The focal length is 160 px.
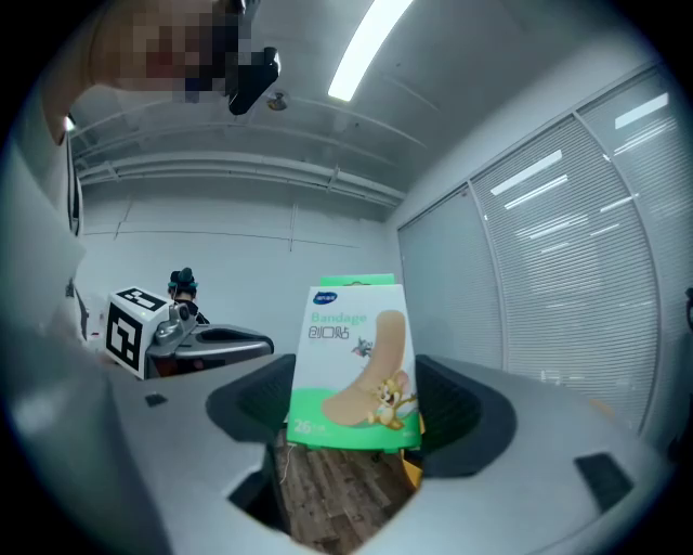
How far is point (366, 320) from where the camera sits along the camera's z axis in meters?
0.10

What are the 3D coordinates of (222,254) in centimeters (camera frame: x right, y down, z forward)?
(-134.6, -22.5, 145.9)

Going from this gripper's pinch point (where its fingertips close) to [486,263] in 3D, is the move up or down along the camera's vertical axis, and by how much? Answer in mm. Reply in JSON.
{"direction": "up", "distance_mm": 144}

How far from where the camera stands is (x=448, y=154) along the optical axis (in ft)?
4.22

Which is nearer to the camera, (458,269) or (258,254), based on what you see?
(458,269)

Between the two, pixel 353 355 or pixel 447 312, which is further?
pixel 447 312

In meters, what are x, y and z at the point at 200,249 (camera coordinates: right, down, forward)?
(-1.586, -0.273, 1.367)

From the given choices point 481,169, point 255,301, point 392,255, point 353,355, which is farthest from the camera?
point 392,255

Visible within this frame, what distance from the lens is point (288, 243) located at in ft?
5.79

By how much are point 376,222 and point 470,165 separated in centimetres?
142.2

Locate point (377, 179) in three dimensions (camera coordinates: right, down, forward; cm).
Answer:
(40.8, -145.6, 225.2)

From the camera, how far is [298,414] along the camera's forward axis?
68 mm

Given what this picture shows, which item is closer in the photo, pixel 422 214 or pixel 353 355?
pixel 353 355

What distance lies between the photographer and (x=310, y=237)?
1.88 metres

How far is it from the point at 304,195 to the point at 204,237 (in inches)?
51.72

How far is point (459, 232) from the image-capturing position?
4.215ft

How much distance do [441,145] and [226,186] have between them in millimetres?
2537

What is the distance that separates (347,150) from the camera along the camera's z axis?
2.00 meters

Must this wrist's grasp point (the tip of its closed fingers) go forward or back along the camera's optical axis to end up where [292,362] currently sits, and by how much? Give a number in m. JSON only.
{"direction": "back", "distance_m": 0.023}

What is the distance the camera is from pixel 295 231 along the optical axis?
1825 mm

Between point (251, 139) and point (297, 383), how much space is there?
2.83 metres

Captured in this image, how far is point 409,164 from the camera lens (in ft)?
5.97

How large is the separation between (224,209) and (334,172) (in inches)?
52.04

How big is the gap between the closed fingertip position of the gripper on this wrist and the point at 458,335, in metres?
1.56

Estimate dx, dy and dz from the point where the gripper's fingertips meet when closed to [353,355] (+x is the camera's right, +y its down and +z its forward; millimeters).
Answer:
(9, -8, -20)

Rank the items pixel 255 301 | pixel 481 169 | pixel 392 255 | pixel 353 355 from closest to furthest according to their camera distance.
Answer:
pixel 353 355
pixel 481 169
pixel 255 301
pixel 392 255

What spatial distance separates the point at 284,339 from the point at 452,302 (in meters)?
1.65
